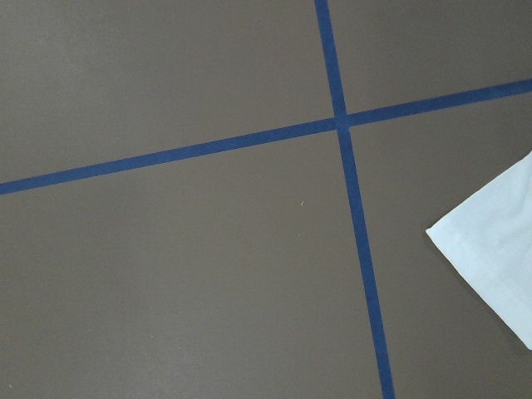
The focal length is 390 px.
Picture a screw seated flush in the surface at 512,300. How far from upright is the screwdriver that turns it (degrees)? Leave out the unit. 1
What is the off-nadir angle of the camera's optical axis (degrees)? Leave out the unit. 7
